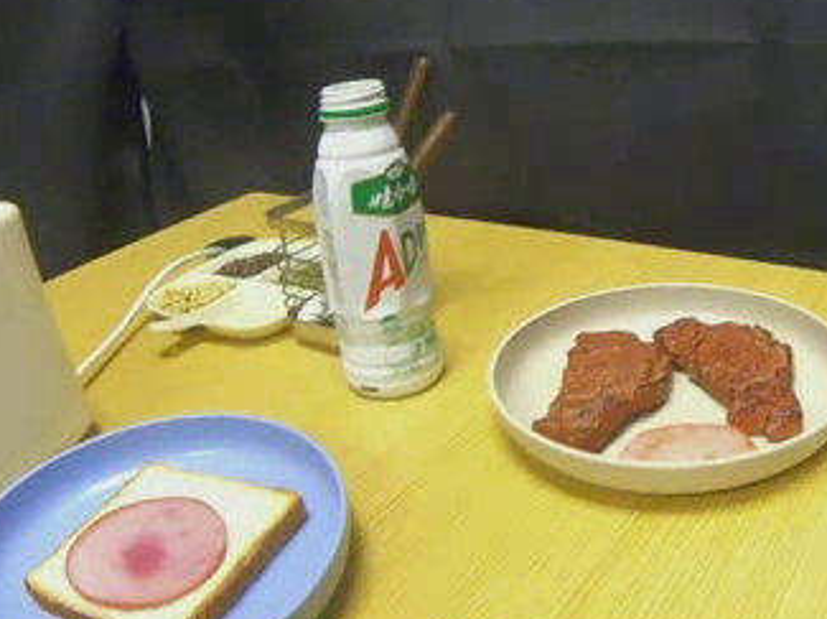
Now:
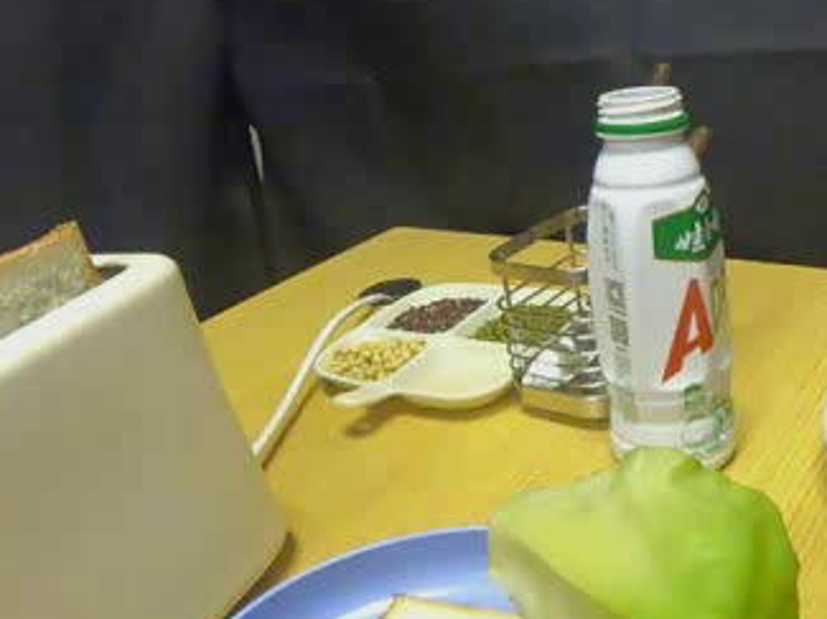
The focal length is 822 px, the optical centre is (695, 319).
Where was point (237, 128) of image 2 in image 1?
[131, 102]
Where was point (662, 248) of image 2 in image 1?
[358, 205]
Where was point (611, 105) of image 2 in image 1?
[331, 95]
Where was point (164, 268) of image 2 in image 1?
[7, 212]
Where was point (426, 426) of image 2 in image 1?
[219, 351]
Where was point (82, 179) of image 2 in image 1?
out of view
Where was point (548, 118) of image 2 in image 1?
hidden
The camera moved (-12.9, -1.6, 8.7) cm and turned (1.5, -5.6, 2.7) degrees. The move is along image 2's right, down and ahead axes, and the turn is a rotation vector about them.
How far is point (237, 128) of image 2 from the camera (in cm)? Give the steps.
In image 1: (131, 102)
Lens distortion: too large to triangulate
Depth ~ 84.1 cm
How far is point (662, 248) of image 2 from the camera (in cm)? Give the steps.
In image 1: (358, 205)
Lens distortion: too large to triangulate
Depth ~ 34.4 cm
